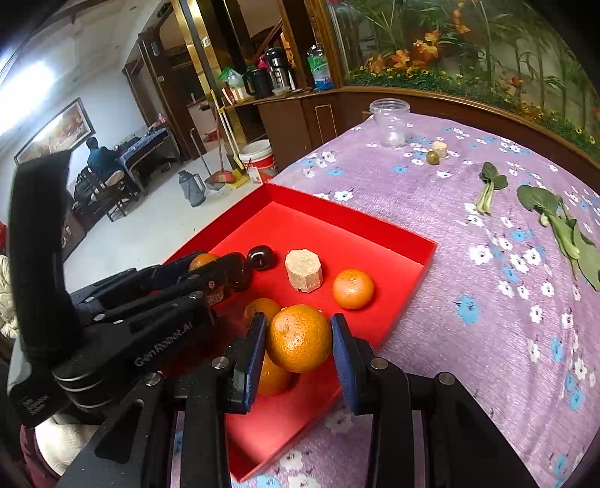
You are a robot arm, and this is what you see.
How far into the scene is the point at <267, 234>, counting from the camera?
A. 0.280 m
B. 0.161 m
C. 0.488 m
A
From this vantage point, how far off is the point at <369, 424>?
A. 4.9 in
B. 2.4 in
A
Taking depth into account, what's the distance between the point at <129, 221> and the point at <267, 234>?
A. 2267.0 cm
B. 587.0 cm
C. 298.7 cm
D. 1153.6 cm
C
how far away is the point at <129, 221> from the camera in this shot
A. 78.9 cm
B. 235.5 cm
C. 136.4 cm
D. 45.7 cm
B
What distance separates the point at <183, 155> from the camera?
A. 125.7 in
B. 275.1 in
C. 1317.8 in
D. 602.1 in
A
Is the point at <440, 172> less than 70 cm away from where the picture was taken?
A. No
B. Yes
B
